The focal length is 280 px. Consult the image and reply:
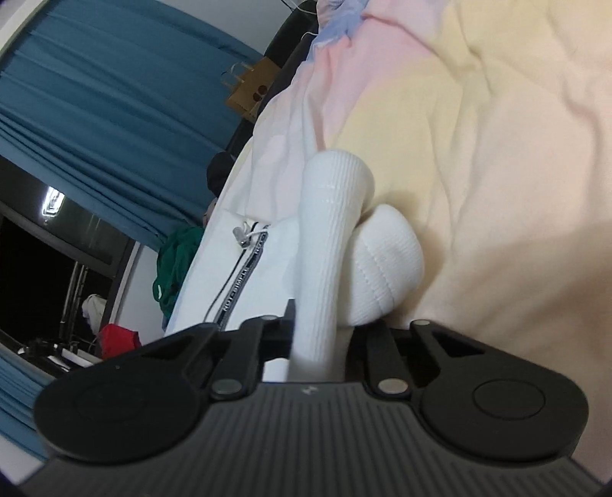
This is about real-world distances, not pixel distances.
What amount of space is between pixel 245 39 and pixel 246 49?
0.252 ft

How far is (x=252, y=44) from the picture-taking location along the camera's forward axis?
5.031 feet

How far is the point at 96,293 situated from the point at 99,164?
0.805 metres

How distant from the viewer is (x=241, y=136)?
1.459m

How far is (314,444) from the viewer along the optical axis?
0.139 feet

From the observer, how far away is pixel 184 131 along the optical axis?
56.14 inches

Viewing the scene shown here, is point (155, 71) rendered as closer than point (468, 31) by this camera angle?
No

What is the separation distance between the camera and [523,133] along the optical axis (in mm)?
92

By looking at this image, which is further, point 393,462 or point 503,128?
point 503,128

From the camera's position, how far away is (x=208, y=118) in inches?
59.01

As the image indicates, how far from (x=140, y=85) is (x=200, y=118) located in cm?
45.3

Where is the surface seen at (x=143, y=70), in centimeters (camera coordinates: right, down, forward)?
(-100.9, -104.4, 124.9)

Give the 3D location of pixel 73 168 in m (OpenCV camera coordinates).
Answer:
(-1.299, -0.415, 1.108)

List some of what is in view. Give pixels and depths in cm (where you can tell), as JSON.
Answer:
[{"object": "black-and-white lettered drawstring", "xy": [241, 279]}, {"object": "ribbed white cuff", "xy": [329, 245]}, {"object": "brown paper bag", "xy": [256, 92], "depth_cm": 136.9}]

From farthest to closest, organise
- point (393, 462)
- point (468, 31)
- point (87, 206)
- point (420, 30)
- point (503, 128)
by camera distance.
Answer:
point (87, 206) → point (420, 30) → point (468, 31) → point (503, 128) → point (393, 462)

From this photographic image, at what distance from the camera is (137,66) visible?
1.224 meters

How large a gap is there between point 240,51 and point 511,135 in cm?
197.9

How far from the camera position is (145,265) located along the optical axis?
56.76 inches
